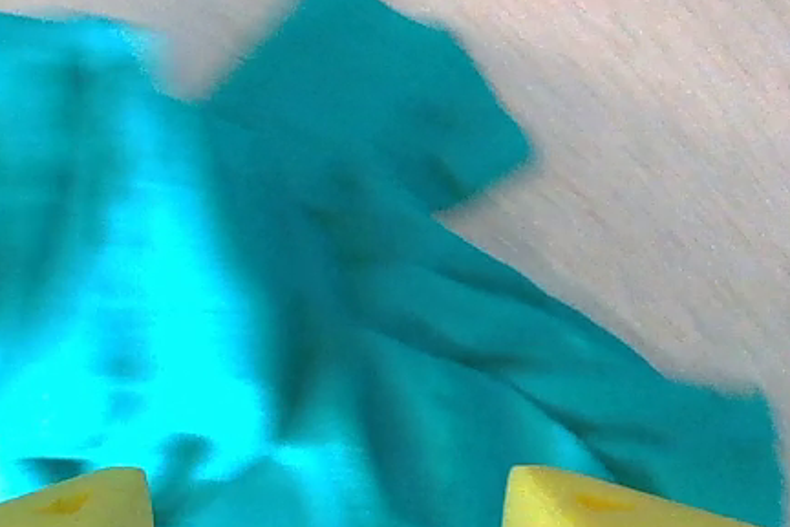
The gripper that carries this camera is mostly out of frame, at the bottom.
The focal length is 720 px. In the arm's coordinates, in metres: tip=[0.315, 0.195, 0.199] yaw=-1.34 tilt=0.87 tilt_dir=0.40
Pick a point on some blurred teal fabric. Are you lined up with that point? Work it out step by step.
Blurred teal fabric: pixel (350, 286)
Going straight down, the gripper lands at: (408, 519)
Offset right in the image ≈ -0.017 m
Offset up in the image ≈ 0.076 m
Image right, in the arm's axes = (cos(yaw), sin(yaw)) = (cos(-1.34), sin(-1.34)) = (0.229, -0.973)
Image up, in the arm's axes = (-sin(yaw), cos(yaw)) = (0.973, 0.229)
Move = offset right × image right + offset up × image up = -0.017 × (0.229, -0.973) + 0.076 × (0.973, 0.229) = (0.070, 0.034) m
Goal = tip + move = (0.315, 0.195) + (0.070, 0.034) = (0.385, 0.229) m
Distance to move = √(0.070² + 0.034²) = 0.078 m
Lined up (within 0.02 m)? 0.078 ≥ 0.02, so no
